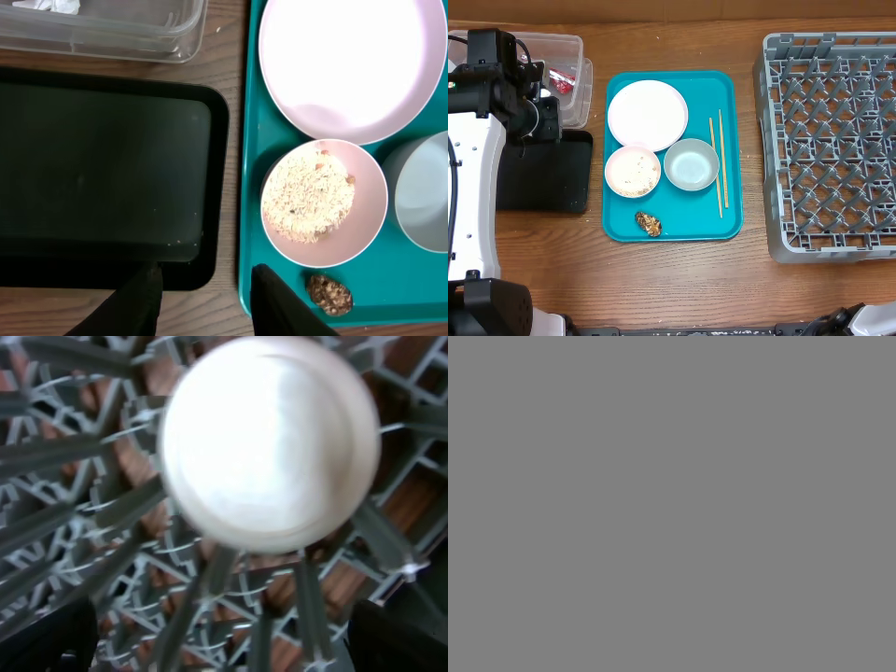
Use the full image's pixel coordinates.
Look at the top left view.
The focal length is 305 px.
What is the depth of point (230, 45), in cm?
29.2
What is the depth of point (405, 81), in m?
0.30
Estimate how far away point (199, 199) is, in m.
0.31
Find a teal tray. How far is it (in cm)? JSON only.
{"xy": [248, 233], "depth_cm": 31.5}
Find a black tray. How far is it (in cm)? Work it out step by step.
Pixel: (75, 159)
Opposite edges: (51, 286), (69, 74)
Span in the image = √((69 − 51)² + (286 − 74)²) = 213 px
Actual span ≈ 19.8 cm
Distance = focal length × actual span ÷ span in the image = 305 × 19.8 ÷ 213 = 28.4 cm
